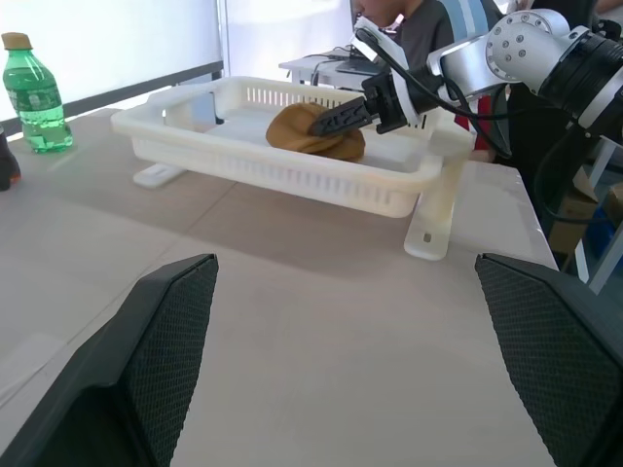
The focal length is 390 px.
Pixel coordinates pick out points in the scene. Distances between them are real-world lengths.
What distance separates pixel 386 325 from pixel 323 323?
0.164ft

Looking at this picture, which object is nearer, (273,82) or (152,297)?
(152,297)

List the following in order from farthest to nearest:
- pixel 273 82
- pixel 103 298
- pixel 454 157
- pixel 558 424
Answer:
pixel 273 82 > pixel 454 157 > pixel 103 298 > pixel 558 424

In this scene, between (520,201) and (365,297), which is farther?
(520,201)

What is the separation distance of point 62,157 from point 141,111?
0.196m

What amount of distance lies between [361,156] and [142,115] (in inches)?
10.40

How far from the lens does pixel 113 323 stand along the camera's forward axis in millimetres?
66

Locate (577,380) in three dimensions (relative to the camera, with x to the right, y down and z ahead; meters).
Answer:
(0.046, 0.025, 0.064)

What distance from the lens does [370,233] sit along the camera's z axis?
0.405 meters

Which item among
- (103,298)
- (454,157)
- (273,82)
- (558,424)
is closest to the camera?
(558,424)

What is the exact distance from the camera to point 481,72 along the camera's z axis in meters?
0.354

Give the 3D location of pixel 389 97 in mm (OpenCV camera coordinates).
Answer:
(79, -138, 378)

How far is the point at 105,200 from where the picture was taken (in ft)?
1.472

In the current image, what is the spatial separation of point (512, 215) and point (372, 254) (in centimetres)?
20.3

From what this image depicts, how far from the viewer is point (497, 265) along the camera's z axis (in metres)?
0.091

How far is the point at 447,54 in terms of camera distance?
36.1cm

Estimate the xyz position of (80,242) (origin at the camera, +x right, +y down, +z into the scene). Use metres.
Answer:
(-0.231, 0.007, 0.380)

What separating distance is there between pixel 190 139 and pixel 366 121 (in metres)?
0.185

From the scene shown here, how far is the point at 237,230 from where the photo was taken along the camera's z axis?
1.335ft

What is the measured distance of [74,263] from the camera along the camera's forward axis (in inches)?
13.97

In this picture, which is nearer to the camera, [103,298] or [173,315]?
[173,315]

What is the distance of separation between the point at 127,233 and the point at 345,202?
22.7 cm

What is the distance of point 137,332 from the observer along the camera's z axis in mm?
64
